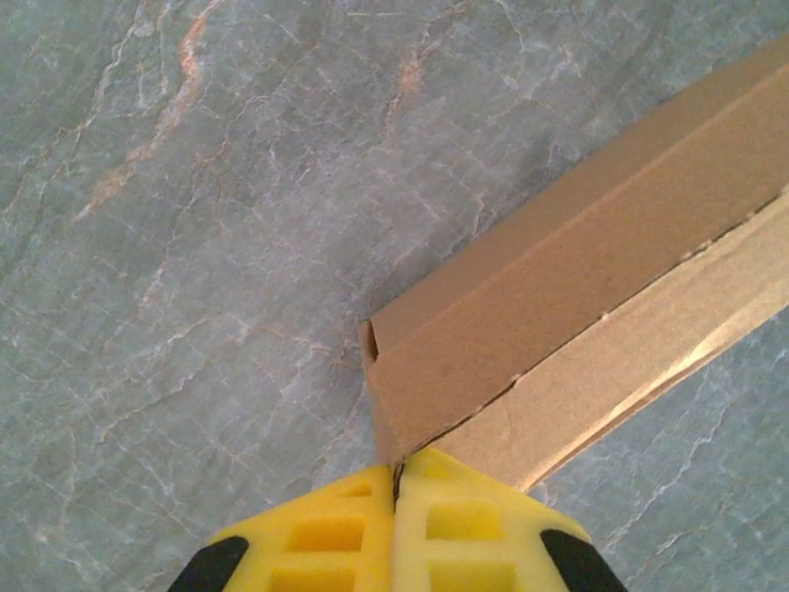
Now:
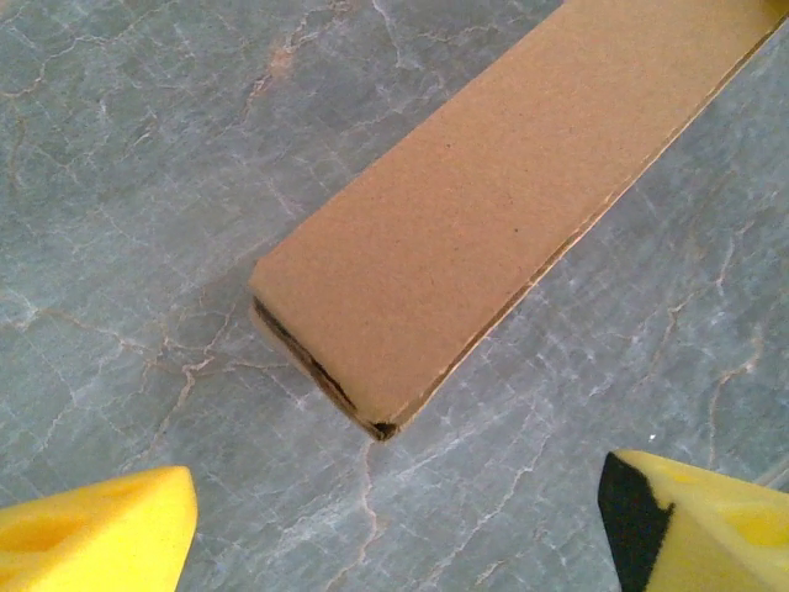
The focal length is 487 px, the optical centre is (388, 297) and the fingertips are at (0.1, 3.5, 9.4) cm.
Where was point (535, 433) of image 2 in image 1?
[711, 403]
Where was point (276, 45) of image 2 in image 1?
[404, 62]
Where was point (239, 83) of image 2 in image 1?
[377, 106]
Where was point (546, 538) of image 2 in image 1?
[735, 511]
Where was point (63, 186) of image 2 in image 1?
[253, 225]
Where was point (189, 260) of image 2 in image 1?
[355, 271]
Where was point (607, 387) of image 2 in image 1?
out of view
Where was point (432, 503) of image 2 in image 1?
[602, 475]
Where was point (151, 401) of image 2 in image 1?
[340, 393]
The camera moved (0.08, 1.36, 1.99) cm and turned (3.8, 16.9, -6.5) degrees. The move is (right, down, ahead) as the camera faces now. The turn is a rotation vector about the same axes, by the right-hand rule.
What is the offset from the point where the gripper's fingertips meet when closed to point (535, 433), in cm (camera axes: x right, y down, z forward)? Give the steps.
In image 1: (711, 403)
Lens distortion: small
Corrected for the turn = (711, 403) rotated by (-3.8, -16.9, 6.5) degrees = (524, 446)
Disparity in y = 446 - 433 = 13 px
Pixels from centre = 446 - 297 = 149 px
Depth = (focal length × move down - pixels from centre × move ahead) / disparity = (487 × 1.36 - 149 × 1.99) / 13 = (662.32 - 296.51) / 13 = 365.81 / 13 = 28.1 cm
Right of the camera = (x - centre x) × depth / focal length = (535 - 388) × 28.1 / 487 = 8.5 cm
Down from the camera = (y - centre y) × depth / focal length = (433 - 297) × 28.1 / 487 = 7.8 cm
From the fingertips = (right, down, depth) - fingertips = (8.5, 7.8, 28.1) - (0.1, 3.5, 9.4) = (8.4, 4.3, 18.7) cm
Between the fingers? no
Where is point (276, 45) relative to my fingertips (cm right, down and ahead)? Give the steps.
In image 1: (404, 62)
Lens distortion: small
Corrected for the turn = (404, 62) rotated by (-3.8, -16.9, 6.5) degrees = (285, 90)
Disparity in y = 90 - 45 = 45 px
Pixels from centre = 90 - 297 = -207 px
Depth = (focal length × move down - pixels from centre × move ahead) / disparity = (487 × 1.36 - (-207) × 1.99) / 45 = (662.32 - (-411.93)) / 45 = 1074.25 / 45 = 23.9 cm
Right of the camera ≈ -5.5 cm
Down from the camera ≈ -12.6 cm
From the fingertips = (right, down, depth) - fingertips = (-5.5, -12.6, 23.9) - (0.1, 3.5, 9.4) = (-5.6, -16.1, 14.5) cm
Between the fingers? no
